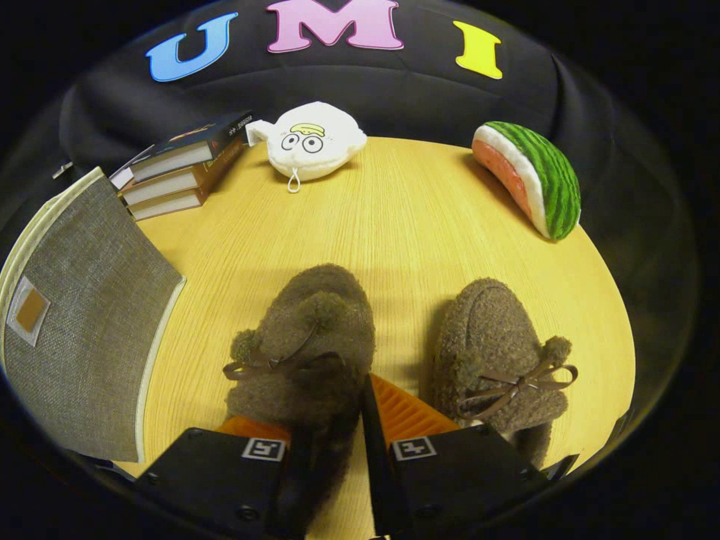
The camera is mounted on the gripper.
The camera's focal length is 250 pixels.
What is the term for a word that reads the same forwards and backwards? A palindrome.
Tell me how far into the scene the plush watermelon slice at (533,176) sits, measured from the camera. 25.8 cm.
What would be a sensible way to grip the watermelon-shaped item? Gently, around its middle.
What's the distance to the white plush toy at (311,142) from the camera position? 30.3 cm.
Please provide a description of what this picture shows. A wide-angle view from a gripper shows a pair of fuzzy brown shoes on a wooden table, with a white plush toy, a watermelon-shaped item, stacked books and a grey fabric object around them, and colourful letters on a dark backdrop.
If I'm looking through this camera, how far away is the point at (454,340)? 15.0 cm.
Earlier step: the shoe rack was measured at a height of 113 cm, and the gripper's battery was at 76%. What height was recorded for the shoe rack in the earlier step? The shoe rack was recorded at a height of 113 cm.
